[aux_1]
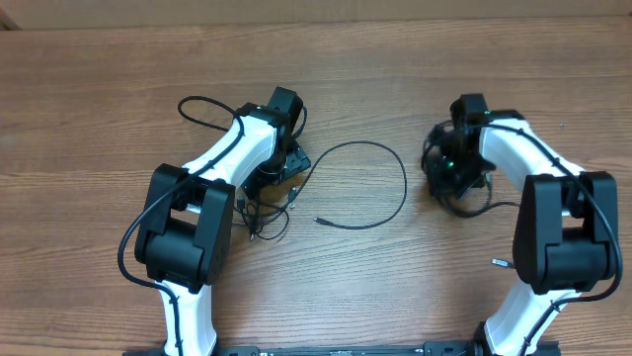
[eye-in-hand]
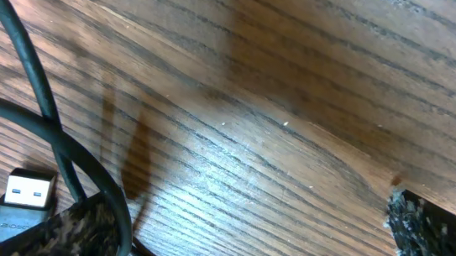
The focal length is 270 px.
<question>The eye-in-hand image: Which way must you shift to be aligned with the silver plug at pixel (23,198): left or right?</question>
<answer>left</answer>
